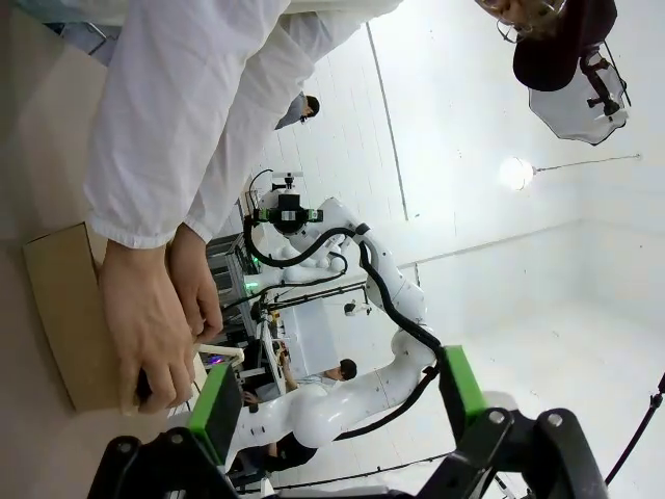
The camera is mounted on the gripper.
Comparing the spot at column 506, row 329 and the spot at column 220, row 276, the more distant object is the spot at column 506, row 329.
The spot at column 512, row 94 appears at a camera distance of 418cm.
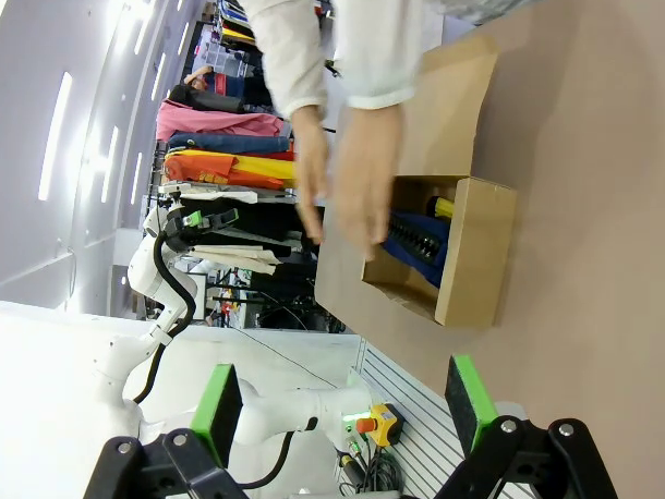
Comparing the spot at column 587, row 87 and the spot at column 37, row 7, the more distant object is the spot at column 37, row 7.
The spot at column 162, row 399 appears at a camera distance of 163cm.
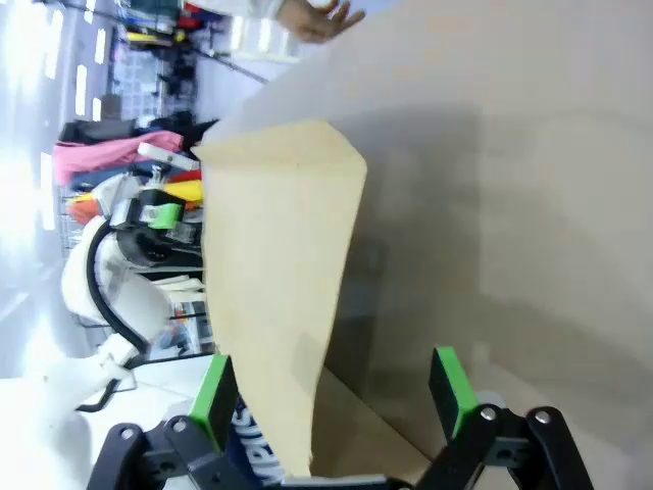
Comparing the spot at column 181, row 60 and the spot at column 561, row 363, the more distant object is the spot at column 181, row 60.
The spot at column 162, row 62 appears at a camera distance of 536cm.
